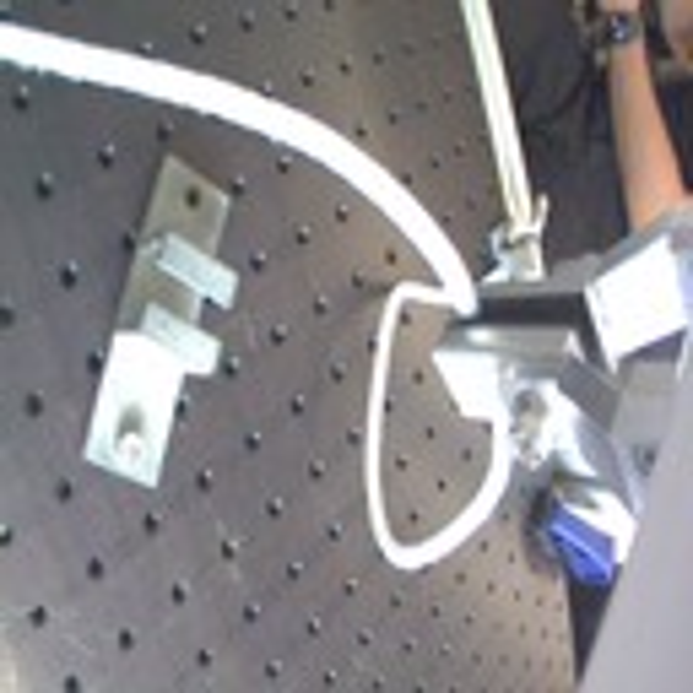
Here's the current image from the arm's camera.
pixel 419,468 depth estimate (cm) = 29.8
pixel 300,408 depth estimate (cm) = 25.0
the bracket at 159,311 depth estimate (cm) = 17.7
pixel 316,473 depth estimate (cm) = 25.9
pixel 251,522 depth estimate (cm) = 23.1
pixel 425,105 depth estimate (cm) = 30.7
